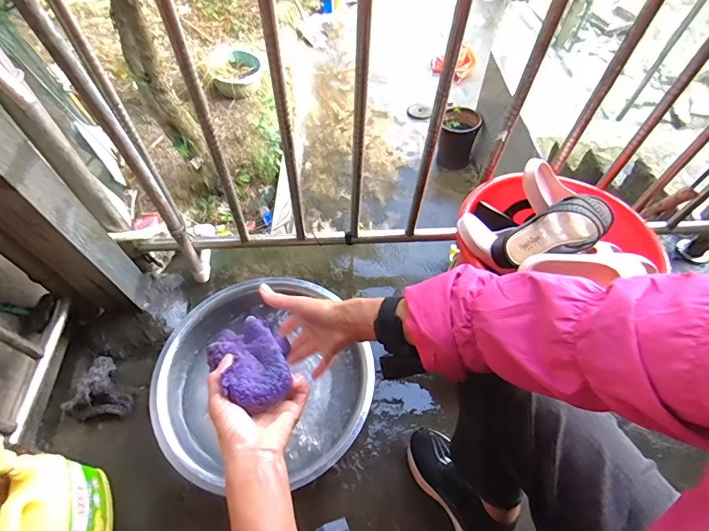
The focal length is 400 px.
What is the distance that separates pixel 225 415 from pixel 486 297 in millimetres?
279

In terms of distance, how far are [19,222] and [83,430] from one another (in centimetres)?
46.4

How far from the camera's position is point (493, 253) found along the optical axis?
0.670 metres

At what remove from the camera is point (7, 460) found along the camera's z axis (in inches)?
22.16

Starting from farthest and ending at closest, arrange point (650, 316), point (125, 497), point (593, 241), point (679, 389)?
1. point (125, 497)
2. point (593, 241)
3. point (650, 316)
4. point (679, 389)

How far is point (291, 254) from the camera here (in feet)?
3.555

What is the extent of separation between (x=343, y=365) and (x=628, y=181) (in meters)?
1.411

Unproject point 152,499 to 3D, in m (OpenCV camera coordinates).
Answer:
(-0.411, 0.475, 0.809)

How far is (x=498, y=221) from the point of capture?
76.8 centimetres

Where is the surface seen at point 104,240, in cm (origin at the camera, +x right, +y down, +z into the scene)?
(-49.3, -4.9, 78.6)

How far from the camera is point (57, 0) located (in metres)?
0.488

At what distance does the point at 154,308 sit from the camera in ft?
3.091

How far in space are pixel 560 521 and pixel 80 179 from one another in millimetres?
907

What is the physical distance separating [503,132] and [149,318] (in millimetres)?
852

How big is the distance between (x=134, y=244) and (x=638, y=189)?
5.741ft

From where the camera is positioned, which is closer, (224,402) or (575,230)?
(224,402)

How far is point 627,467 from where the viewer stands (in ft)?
1.372

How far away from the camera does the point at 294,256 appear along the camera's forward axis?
3.549ft

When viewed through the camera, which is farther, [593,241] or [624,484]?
[593,241]

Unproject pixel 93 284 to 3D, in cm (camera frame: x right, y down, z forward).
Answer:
(-53.7, 3.9, 82.0)

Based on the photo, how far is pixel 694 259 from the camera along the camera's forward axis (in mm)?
1173

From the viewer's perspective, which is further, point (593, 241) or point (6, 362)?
point (6, 362)

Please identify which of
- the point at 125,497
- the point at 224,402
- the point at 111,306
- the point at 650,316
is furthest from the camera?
the point at 111,306
